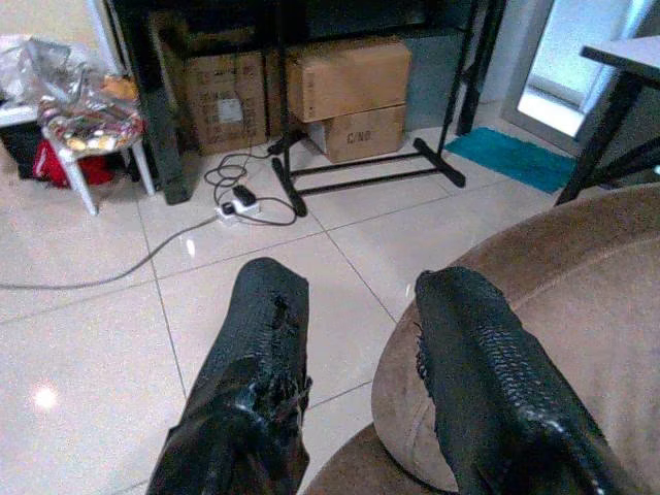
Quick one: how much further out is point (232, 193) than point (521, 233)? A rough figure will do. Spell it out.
One thousand ninety-nine millimetres.

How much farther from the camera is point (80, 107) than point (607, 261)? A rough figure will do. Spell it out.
Eight hundred twenty-six millimetres.

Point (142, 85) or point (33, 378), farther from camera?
Point (142, 85).

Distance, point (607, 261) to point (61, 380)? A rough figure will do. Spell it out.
One thousand eighty-three millimetres.

